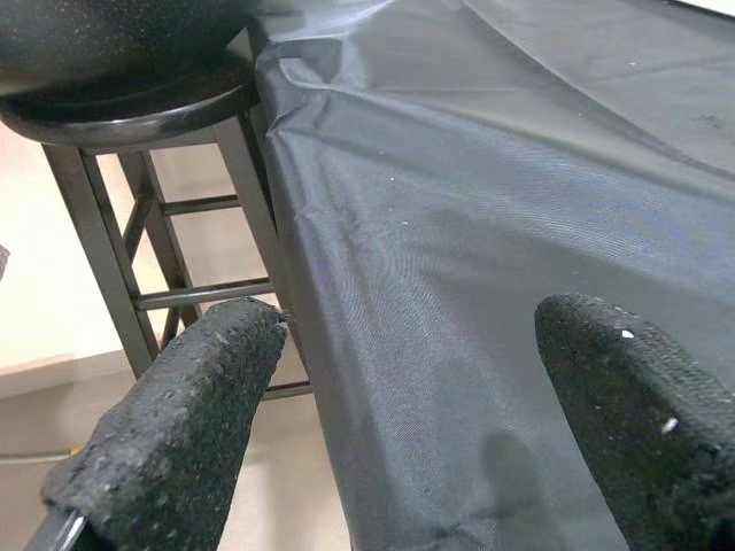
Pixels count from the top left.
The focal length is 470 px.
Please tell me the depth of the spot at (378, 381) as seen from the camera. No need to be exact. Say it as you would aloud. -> Fifteen centimetres.
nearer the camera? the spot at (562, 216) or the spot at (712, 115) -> The spot at (562, 216).
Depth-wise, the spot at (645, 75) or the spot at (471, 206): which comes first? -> The spot at (471, 206).
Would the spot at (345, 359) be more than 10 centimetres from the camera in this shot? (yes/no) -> Yes.
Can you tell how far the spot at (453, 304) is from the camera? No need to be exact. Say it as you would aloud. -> Seventeen centimetres.
